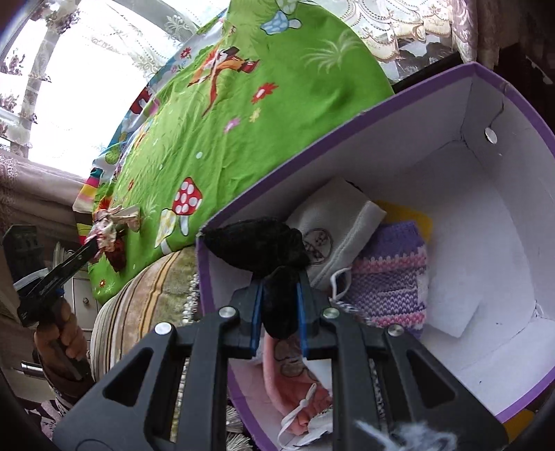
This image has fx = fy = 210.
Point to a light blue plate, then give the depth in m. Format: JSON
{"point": null, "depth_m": null}

If you measured from the camera, would the point at (379,133) or the point at (173,227) be closer? Format: JSON
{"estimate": "point at (379,133)"}

Looking at this photo, what's the depth of the point at (230,151) (m)? Format: JSON
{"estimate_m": 0.208}

Give the pixel coordinates of a black fuzzy cloth. Format: JSON
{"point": [260, 243]}

Depth to the white cloth @ (332,222), please. [m] Format: JSON
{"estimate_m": 0.161}

